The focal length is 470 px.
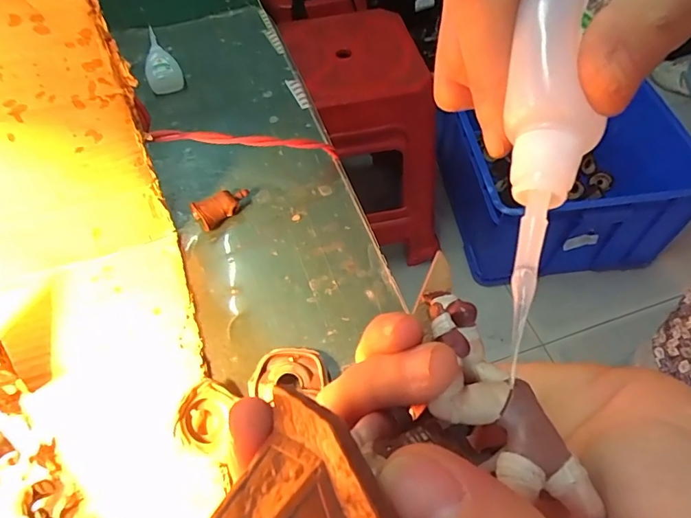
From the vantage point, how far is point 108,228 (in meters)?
0.36

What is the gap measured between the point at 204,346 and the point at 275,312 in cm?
5.6

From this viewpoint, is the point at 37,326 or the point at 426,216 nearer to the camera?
the point at 37,326

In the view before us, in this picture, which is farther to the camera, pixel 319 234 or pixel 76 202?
pixel 319 234

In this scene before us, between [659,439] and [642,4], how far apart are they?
0.10m

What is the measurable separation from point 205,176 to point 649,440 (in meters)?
0.40

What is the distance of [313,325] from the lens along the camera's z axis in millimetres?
350

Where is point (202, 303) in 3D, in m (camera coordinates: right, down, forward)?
(-0.108, 0.034, 0.359)

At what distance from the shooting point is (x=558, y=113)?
0.383ft

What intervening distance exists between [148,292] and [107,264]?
45 millimetres

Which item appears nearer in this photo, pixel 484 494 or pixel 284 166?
pixel 484 494

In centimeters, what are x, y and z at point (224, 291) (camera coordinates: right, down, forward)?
(-9.3, 2.5, 36.6)

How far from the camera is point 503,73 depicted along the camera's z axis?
12.9 centimetres

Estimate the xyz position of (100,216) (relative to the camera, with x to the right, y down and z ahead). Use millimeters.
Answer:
(-180, -31, 347)

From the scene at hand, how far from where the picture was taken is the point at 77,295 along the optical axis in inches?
13.92

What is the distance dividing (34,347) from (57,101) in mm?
173

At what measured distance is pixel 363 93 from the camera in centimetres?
82.4

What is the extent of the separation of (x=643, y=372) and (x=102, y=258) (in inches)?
14.43

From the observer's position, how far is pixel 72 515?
0.27 metres

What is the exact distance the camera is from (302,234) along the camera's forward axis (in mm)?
397

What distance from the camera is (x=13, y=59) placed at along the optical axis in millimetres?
233

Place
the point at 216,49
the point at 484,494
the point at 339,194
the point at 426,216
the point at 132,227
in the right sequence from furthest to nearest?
the point at 426,216 → the point at 216,49 → the point at 339,194 → the point at 132,227 → the point at 484,494

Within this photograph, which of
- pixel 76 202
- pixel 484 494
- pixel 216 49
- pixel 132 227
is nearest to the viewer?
pixel 484 494
